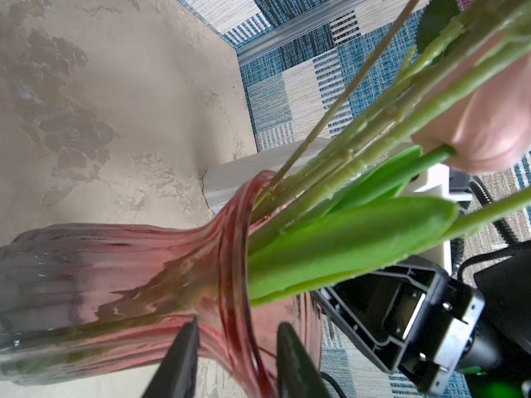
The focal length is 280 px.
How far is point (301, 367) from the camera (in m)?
0.07
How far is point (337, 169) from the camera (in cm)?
9.7
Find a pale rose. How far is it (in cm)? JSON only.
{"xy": [489, 124], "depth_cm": 8.0}
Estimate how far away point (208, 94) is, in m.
0.56
